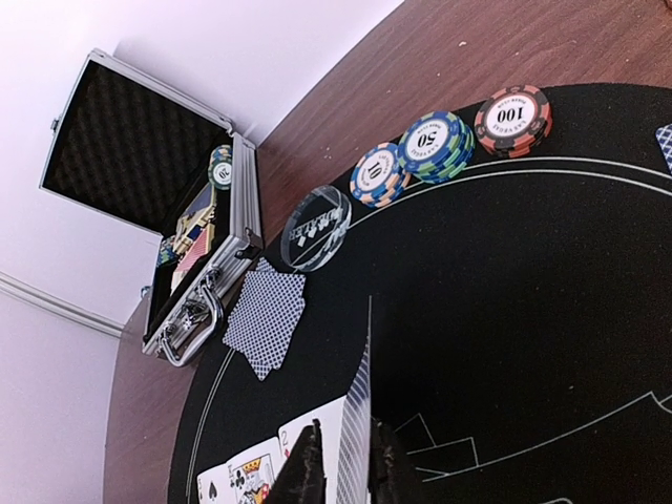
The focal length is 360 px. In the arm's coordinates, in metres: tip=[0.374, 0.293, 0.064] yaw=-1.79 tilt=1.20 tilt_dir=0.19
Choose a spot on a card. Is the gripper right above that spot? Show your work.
Card: at (330, 414)
Spot straight below the gripper: (439, 441)
Gap right in the picture ≈ -0.058 m
Gap up in the picture ≈ 0.019 m
Picture right, in the arm's axes = (cos(yaw), sin(yaw)) = (cos(-1.79), sin(-1.79)) = (-0.217, -0.976)
Picture up, in the arm's axes = (-sin(yaw), cos(yaw)) = (0.976, -0.217)
Move = gap right * picture right + gap up * picture up = -0.058 * (-0.217, -0.976) + 0.019 * (0.976, -0.217) = (0.031, 0.052) m
Goal = tip + move = (0.374, 0.293) + (0.031, 0.052) = (0.405, 0.345) m
Distance to move = sqrt(0.031^2 + 0.052^2) = 0.061 m
Lined up (within 0.02 m)? 0.061 >= 0.02, so no
